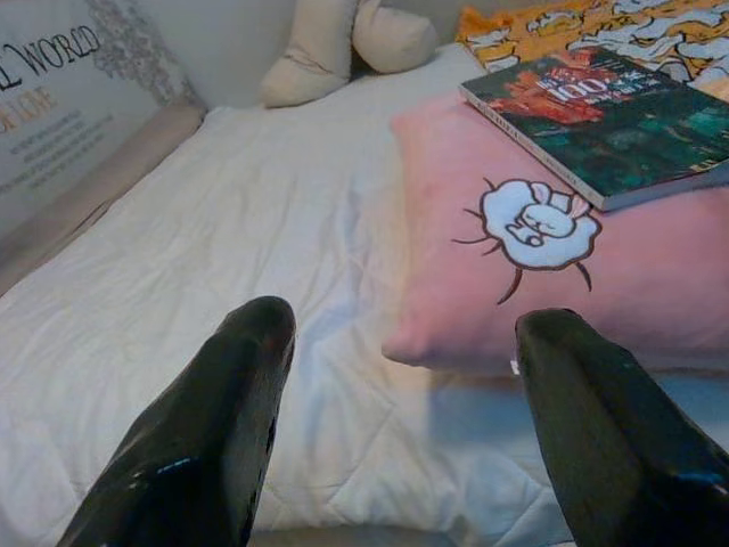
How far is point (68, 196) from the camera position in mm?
894

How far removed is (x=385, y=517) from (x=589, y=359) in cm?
28.8

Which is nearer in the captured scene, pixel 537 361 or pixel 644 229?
pixel 537 361

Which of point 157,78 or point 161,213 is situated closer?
point 161,213

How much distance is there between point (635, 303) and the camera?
0.829 feet

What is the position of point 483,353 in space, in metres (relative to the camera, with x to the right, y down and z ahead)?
(0.066, 0.046, 0.268)

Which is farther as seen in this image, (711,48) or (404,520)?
(711,48)

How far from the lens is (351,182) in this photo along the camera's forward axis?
0.688m

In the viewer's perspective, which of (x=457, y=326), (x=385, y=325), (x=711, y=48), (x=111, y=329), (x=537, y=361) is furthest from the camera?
(x=711, y=48)

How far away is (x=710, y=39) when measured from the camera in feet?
2.390

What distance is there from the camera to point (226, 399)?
0.066 meters

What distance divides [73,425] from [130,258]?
0.328 metres

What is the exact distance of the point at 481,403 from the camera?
0.328 meters

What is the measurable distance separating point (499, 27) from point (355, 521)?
1233 mm

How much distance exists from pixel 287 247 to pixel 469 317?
0.357 metres

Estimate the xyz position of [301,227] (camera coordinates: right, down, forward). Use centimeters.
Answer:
(-8.9, -6.2, 61.8)

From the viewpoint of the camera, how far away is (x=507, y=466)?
307 millimetres

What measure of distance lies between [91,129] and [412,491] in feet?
3.370

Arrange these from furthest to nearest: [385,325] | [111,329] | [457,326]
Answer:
1. [111,329]
2. [385,325]
3. [457,326]

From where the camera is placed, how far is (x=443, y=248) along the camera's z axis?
0.296m

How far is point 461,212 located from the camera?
12.24 inches

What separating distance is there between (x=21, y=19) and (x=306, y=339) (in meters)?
0.961

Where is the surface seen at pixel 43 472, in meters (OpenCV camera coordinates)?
(-0.277, 0.169, 0.398)
